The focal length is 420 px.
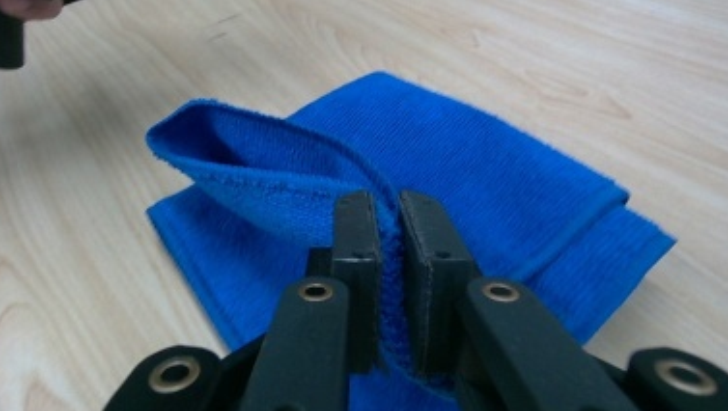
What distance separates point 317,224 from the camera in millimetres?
107

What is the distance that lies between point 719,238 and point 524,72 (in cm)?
12.9

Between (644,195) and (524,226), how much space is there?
0.238ft

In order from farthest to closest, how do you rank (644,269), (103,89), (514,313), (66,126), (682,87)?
1. (103,89)
2. (66,126)
3. (682,87)
4. (644,269)
5. (514,313)

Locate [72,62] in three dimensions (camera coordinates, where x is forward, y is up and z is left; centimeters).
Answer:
(30.3, 10.7, 21.8)

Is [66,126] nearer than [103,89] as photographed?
Yes

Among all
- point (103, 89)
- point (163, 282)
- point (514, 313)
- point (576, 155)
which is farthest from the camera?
point (103, 89)

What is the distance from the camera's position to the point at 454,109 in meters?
0.188

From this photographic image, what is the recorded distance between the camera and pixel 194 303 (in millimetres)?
168

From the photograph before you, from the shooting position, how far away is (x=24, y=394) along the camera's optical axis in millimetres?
150

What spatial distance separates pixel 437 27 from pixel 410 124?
133mm

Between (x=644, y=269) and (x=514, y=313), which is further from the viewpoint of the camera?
(x=644, y=269)

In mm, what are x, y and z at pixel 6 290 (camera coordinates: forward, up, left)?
(179, -38, 158)

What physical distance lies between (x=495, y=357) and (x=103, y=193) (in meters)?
0.220

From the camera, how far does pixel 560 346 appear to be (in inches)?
2.24

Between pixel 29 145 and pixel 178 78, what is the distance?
9.7 centimetres

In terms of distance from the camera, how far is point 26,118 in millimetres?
261

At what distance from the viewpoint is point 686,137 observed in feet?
0.672

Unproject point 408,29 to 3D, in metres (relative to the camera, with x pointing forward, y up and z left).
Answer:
(0.290, 0.122, -0.031)

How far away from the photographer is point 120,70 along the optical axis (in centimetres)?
28.9

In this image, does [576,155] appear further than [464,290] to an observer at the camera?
Yes

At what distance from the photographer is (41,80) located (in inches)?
11.44

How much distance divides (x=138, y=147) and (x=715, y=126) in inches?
11.83
